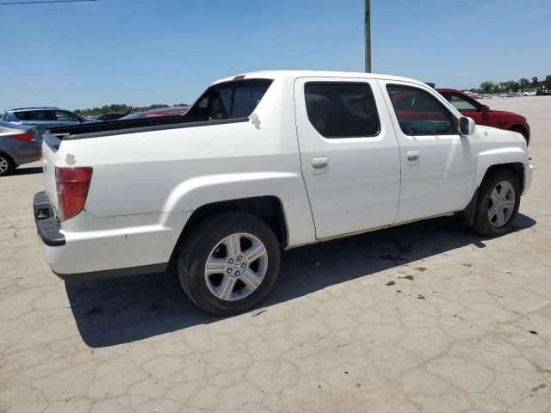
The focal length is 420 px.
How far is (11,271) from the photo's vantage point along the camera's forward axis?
4.28m

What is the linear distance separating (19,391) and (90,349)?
1.60 feet

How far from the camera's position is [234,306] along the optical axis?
10.6 feet

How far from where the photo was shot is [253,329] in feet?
10.1

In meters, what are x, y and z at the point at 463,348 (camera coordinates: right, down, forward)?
(1.22, 0.93, 2.75)

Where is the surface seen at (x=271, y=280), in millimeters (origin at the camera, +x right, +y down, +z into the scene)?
(-31, 592, 3361)

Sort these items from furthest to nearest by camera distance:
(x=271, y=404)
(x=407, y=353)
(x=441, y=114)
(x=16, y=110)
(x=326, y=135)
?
1. (x=16, y=110)
2. (x=441, y=114)
3. (x=326, y=135)
4. (x=407, y=353)
5. (x=271, y=404)

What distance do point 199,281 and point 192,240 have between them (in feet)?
1.03

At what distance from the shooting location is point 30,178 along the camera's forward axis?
10.3m

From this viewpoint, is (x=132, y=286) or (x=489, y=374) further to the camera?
(x=132, y=286)

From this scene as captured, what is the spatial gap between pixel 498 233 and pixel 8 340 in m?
4.86

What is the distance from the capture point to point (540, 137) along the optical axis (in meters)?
14.5

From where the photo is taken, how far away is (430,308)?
10.8 ft

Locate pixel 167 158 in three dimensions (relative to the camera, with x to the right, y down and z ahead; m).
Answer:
(-0.71, -0.31, 2.78)

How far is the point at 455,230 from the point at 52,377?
14.7 feet

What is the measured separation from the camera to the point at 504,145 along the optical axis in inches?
183

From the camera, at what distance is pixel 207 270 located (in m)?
3.08

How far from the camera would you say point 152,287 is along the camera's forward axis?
12.6ft

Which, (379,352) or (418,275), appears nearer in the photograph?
(379,352)

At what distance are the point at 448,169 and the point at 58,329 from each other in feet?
12.2

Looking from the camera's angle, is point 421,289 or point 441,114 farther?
point 441,114

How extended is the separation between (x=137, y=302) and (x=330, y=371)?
5.97 ft

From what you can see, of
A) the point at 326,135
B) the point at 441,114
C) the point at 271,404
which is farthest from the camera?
the point at 441,114
